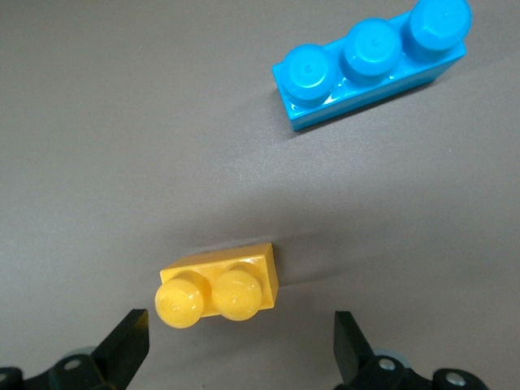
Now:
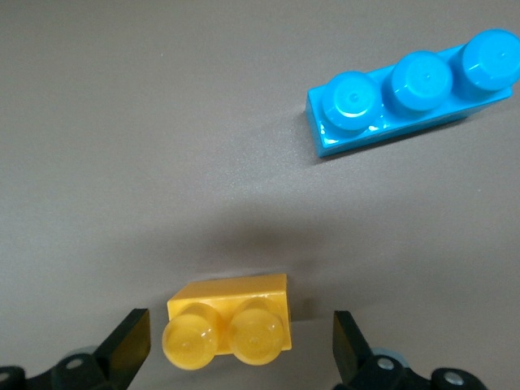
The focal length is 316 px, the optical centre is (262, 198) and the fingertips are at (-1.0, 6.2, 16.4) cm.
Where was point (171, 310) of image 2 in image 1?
[163, 278]
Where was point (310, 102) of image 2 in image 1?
[275, 78]
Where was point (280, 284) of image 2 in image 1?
[262, 250]
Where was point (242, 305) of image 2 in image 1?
[226, 269]
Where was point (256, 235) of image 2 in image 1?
[241, 209]
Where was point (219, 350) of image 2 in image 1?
[207, 311]
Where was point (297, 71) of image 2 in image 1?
[268, 50]
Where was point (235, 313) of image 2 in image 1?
[219, 277]
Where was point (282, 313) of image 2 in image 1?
[261, 274]
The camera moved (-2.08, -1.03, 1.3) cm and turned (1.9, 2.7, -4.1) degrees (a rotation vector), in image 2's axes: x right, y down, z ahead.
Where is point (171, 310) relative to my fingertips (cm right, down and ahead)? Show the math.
Same point in image 1: (163, 278)
Lens distortion: small
Corrected for the turn = (163, 278) rotated by (-1.9, -2.7, 4.1) degrees = (139, 283)
Parallax in x = 139 - 171 = -32 px
Pixels from centre = 139 - 262 = -123 px
Depth = (focal length * move right - pixels from centre * move ahead) / parallax = (316 * (-2.08) - (-123) * 1.3) / (-32) = (-657.28 - (-159.9)) / (-32) = -497.38 / (-32) = 15.5 cm
Right of the camera = (x - centre x) * depth / focal length = (171 - 262) * 15.5 / 316 = -4.5 cm
Down from the camera = (y - centre y) * depth / focal length = (310 - 198) * 15.5 / 316 = 5.5 cm
From the fingertips = (right, down, depth) - fingertips = (-4.5, 5.5, 15.5) - (-1.0, 6.2, 16.4) = (-3.5, -0.7, -0.9) cm
Is that point where the fingertips would close? maybe
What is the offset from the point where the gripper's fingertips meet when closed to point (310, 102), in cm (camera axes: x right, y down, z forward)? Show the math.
Same point in image 1: (275, 78)
Lens distortion: small
Corrected for the turn = (275, 78) rotated by (-1.9, -2.7, 4.1) degrees = (268, 91)
Parallax in x = 268 - 310 = -42 px
Pixels from centre = 268 - 262 = 6 px
Depth = (focal length * move right - pixels from centre * move ahead) / parallax = (316 * (-2.08) - 6 * 1.3) / (-42) = (-657.28 - 7.8) / (-42) = -665.08 / (-42) = 15.8 cm
Right of the camera = (x - centre x) * depth / focal length = (310 - 262) * 15.8 / 316 = 2.4 cm
Down from the camera = (y - centre y) * depth / focal length = (102 - 198) * 15.8 / 316 = -4.8 cm
From the fingertips = (right, down, depth) - fingertips = (2.4, -4.8, 15.8) - (-1.0, 6.2, 16.4) = (3.4, -11.0, -0.6) cm
Is that point where the fingertips would close? no
